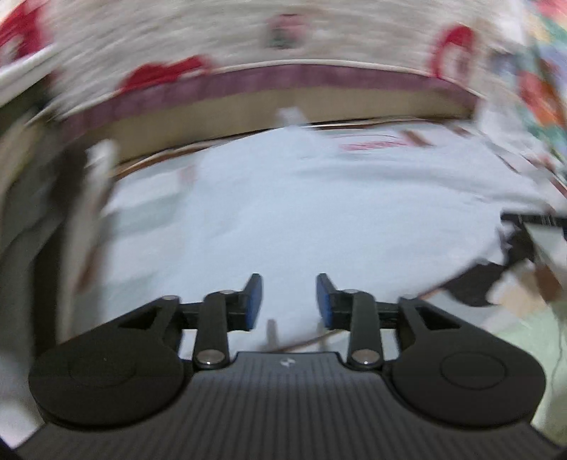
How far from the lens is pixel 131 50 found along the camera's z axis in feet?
0.910

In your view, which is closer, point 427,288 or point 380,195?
point 427,288

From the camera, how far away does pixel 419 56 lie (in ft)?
1.337

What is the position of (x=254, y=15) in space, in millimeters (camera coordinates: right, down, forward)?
(-49, -325, 306)

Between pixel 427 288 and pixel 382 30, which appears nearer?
pixel 427 288

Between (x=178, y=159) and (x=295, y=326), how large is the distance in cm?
36.5

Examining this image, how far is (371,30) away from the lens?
359 millimetres

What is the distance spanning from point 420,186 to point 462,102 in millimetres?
441

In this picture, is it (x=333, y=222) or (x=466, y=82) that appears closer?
(x=333, y=222)

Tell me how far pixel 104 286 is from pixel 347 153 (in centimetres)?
42.8

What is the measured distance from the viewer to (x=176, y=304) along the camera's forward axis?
8.8cm

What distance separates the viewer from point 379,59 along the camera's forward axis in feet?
1.332

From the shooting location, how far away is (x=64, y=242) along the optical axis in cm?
21.0

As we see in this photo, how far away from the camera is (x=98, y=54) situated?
10.11 inches

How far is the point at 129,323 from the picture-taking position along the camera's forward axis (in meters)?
0.072

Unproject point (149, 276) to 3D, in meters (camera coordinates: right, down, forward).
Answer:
(-0.165, 0.062, 0.278)

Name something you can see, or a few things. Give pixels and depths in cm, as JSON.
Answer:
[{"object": "tan side panel", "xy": [282, 103], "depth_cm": 45.3}, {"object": "patterned cover", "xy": [177, 39], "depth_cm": 29.7}, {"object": "white garment", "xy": [284, 219], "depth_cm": 31.7}]

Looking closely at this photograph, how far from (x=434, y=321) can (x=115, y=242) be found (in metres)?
0.384
